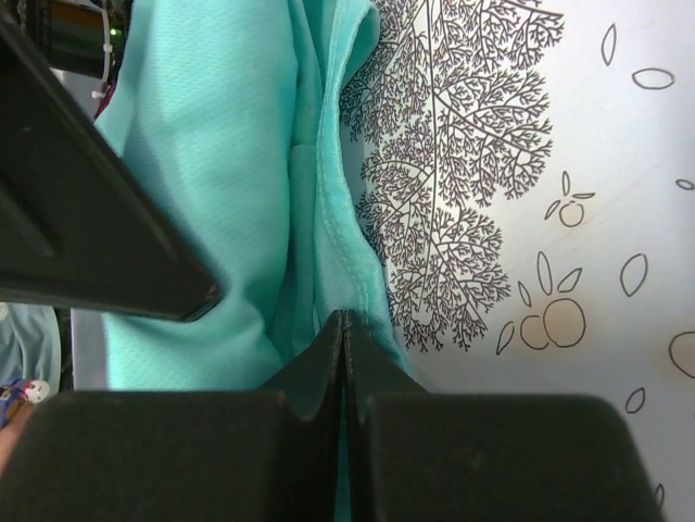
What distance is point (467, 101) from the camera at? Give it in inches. 4.5
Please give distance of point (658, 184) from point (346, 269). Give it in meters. 0.087
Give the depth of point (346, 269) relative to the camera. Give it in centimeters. 14.3
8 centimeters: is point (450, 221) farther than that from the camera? yes
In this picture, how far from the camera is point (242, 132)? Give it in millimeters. 116
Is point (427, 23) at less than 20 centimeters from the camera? yes
